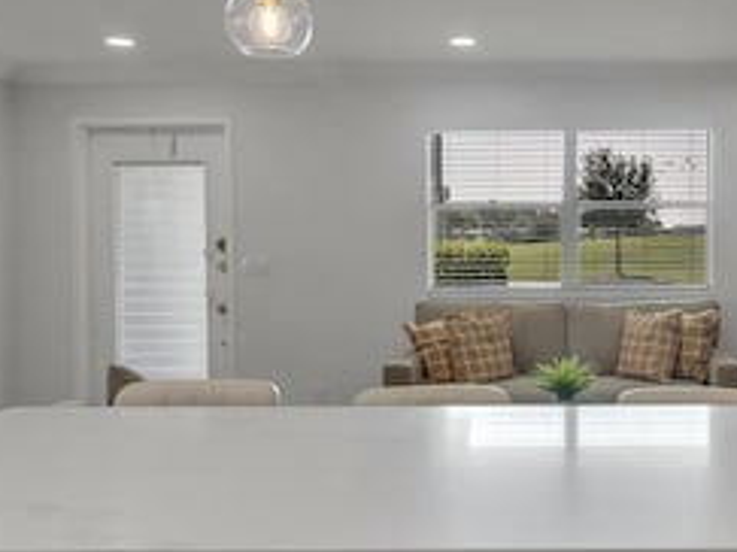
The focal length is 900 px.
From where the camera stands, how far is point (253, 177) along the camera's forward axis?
6021 mm

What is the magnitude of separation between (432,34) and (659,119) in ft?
5.47

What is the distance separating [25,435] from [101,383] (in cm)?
454

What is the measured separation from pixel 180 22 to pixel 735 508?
4.14 meters

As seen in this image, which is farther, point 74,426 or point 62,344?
point 62,344

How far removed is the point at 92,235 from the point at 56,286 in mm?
395

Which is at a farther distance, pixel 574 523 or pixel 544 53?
pixel 544 53

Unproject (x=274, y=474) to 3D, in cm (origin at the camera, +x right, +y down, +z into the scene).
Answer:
(-13, 31, 151)

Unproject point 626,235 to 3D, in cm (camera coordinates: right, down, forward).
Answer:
(167, -26, 560)

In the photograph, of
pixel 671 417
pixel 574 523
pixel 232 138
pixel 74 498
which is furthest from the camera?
pixel 232 138

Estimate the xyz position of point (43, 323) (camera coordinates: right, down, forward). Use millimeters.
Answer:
(-1996, 288, 6392)

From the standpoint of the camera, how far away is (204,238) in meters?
6.17

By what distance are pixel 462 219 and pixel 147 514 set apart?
4658 mm

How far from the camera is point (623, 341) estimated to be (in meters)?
5.30

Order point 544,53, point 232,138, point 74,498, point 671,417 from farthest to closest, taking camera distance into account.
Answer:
point 232,138 > point 544,53 > point 671,417 > point 74,498

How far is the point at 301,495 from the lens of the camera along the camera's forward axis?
1.36 m

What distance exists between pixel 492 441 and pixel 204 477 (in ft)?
1.65

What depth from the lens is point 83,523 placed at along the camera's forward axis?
1294mm

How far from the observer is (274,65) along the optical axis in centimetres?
581

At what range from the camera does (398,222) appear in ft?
19.2

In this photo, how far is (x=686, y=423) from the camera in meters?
1.76

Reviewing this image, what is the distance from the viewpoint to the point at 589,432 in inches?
66.5
